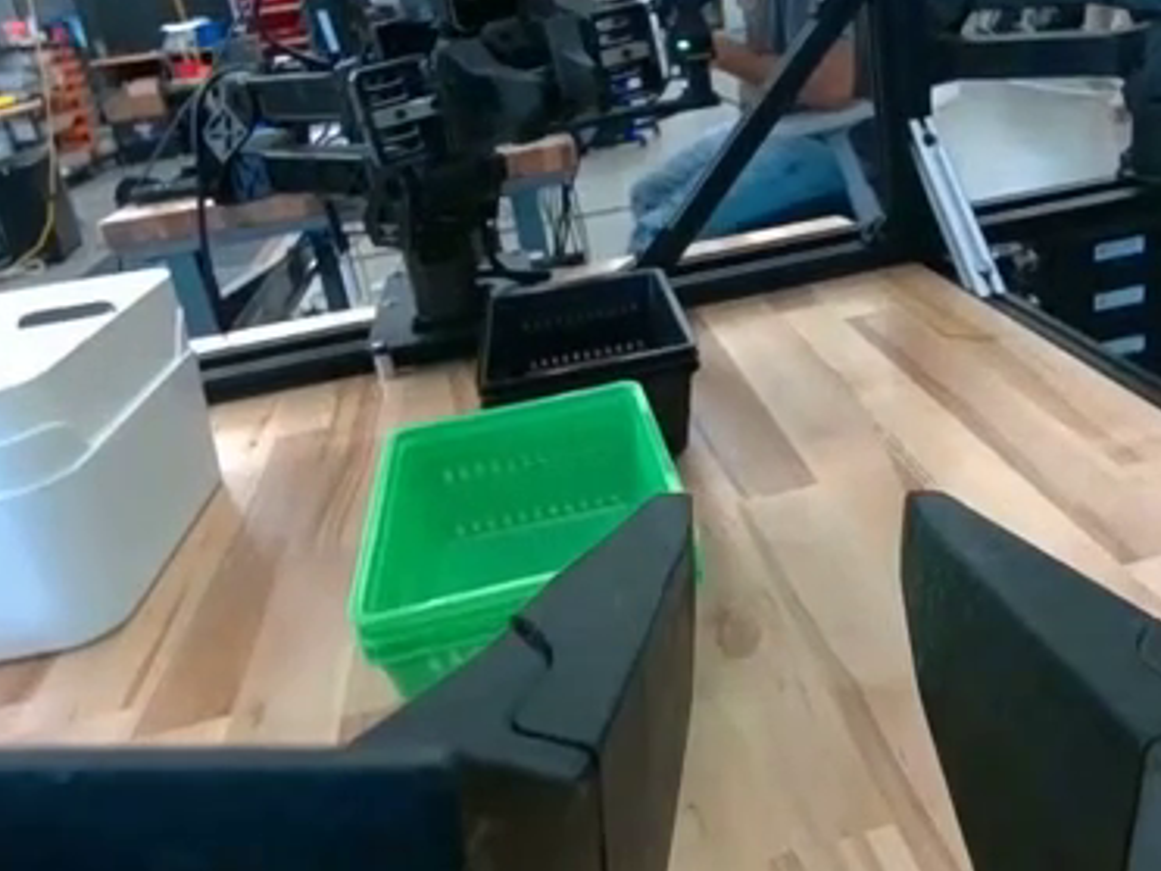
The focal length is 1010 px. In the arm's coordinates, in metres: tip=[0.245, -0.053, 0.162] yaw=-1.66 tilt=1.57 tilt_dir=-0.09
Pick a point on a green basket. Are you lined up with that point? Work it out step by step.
Green basket: at (507, 491)
Going straight down, the gripper lands: below the image
Error right in the image ≈ -0.129 m
Error up in the image ≈ 0.323 m
Image right, in the arm's axes = (cos(yaw), sin(yaw)) = (cos(-1.66), sin(-1.66)) = (-0.089, -0.996)
Image up, in the arm's axes = (-sin(yaw), cos(yaw)) = (0.996, -0.089)
Move = error right × image right + error up × image up = -0.129 × (-0.089, -0.996) + 0.323 × (0.996, -0.089) = (0.333, 0.100) m
Goal = tip + move = (0.245, -0.053) + (0.333, 0.100) = (0.578, 0.047) m
Length of the move = √(0.333² + 0.100²) = 0.348 m
Lined up (within 0.02 m)? 0.348 ≥ 0.02, so no
